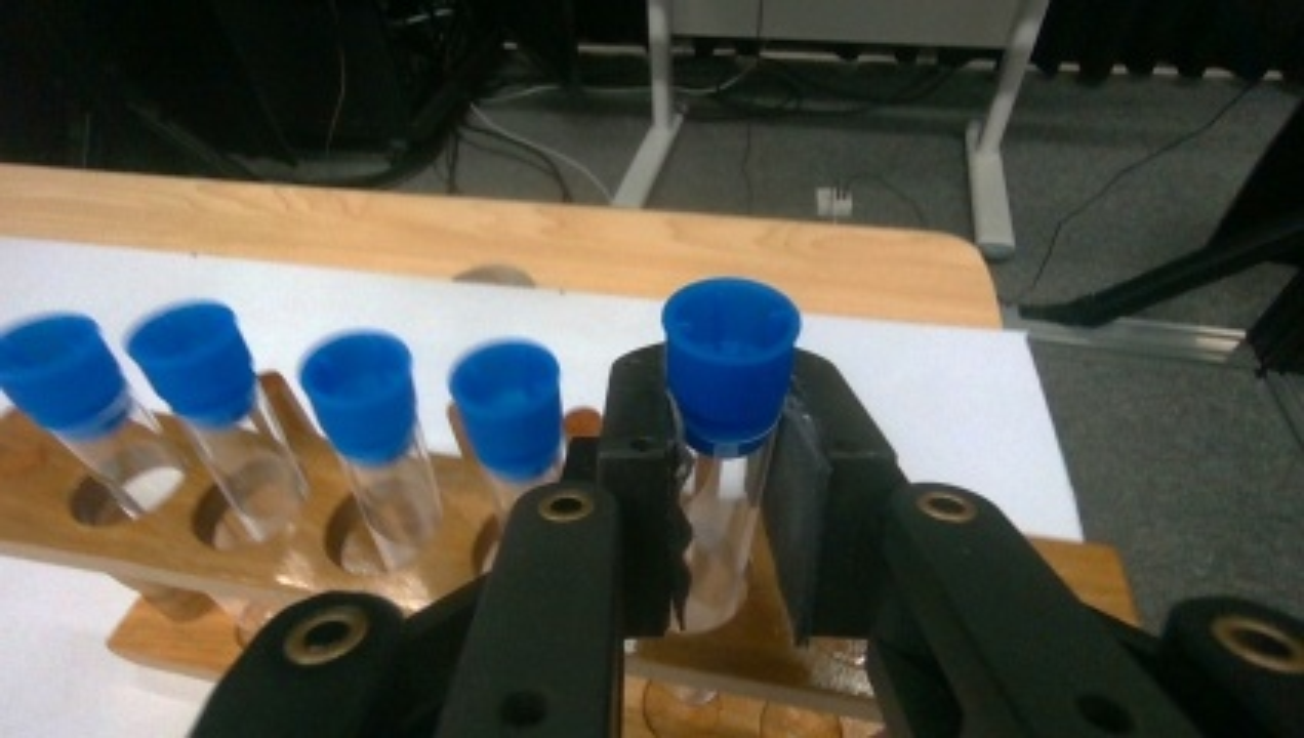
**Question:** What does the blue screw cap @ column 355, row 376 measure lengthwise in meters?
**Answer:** approx. 0.021 m

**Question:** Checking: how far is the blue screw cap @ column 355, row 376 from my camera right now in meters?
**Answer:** approx. 0.105 m

